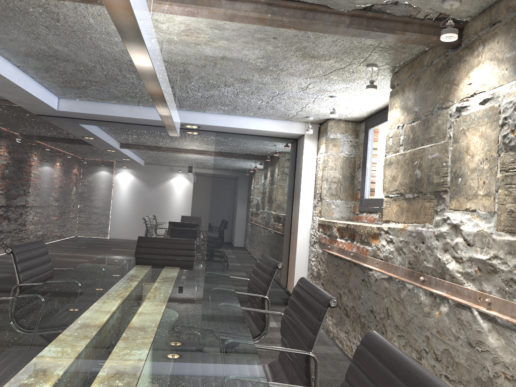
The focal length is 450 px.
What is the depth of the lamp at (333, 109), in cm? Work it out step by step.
Edge pixels: (333, 95), (333, 117)
Real size ≈ 19.6 cm
Apparent size = 117 − 95 = 22 px
Distance from the camera = focal length × real size ÷ apparent size = 450 × 19.6 ÷ 22 = 400.9 cm
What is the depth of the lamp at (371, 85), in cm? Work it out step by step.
Edge pixels: (372, 63), (371, 93)
Real size ≈ 20.7 cm
Apparent size = √((372 − 371)² + (93 − 63)²) = 30 px
Distance from the camera = focal length × real size ÷ apparent size = 450 × 20.7 ÷ 30 = 310.5 cm
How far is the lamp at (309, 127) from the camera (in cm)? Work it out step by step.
Edge pixels: (309, 116), (309, 134)
Real size ≈ 19.0 cm
Apparent size = 134 − 116 = 18 px
Distance from the camera = focal length × real size ÷ apparent size = 450 × 19.0 ÷ 18 = 475.0 cm
